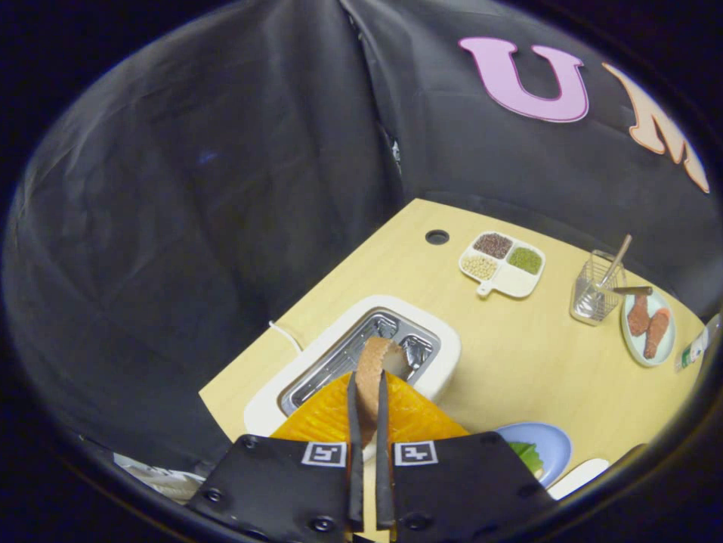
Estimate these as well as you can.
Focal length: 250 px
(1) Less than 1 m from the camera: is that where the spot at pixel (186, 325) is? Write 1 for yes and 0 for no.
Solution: 1
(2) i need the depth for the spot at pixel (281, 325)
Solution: Around 0.447 m
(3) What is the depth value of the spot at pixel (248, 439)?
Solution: Around 0.060 m
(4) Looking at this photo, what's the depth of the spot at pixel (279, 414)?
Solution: Around 0.166 m
